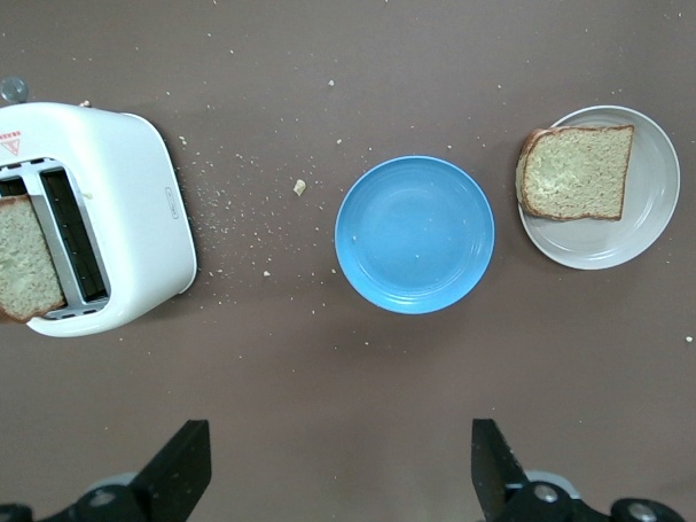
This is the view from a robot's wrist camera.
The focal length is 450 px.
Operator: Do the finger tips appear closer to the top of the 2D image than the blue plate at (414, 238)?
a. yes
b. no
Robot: b. no
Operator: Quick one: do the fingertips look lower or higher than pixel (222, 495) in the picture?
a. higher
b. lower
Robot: a. higher
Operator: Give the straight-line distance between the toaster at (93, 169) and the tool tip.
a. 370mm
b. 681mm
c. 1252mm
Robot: a. 370mm
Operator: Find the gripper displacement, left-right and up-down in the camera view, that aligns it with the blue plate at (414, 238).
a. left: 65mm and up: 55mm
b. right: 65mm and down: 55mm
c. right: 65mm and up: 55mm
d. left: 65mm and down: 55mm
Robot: c. right: 65mm and up: 55mm
